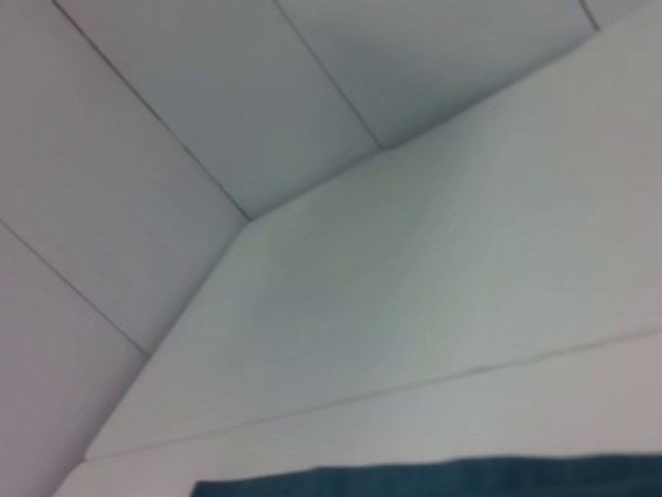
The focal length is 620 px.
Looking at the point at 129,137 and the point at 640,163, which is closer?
the point at 640,163

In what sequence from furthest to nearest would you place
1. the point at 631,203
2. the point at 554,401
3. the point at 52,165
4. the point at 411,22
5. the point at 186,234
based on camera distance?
the point at 186,234 > the point at 52,165 > the point at 411,22 > the point at 631,203 > the point at 554,401

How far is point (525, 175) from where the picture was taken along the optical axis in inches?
27.84

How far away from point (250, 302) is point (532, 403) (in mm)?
590

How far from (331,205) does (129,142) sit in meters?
0.427

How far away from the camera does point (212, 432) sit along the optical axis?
2.409 feet

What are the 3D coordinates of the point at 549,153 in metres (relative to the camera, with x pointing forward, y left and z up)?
(0.708, -0.239, 0.110)

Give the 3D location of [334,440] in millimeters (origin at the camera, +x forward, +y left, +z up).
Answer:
(567, 2, -170)

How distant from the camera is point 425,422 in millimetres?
506

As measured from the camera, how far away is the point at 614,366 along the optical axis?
0.427 m

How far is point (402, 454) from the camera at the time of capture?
0.497m

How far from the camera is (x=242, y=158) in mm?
1247

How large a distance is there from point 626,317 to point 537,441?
0.371 feet

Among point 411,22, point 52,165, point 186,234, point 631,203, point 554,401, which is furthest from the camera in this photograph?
point 186,234

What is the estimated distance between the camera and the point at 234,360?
2.775 feet

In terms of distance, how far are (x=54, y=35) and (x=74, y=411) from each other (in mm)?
663

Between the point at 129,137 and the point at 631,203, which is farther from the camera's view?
the point at 129,137

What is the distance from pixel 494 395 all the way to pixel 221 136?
890 millimetres

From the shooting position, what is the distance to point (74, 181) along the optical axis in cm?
110.6

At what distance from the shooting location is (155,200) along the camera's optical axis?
1.212m

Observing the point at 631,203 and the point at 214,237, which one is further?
the point at 214,237

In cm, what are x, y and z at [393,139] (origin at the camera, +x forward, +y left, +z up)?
(108.4, -9.8, 19.4)

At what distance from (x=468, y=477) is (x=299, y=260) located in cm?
57.6
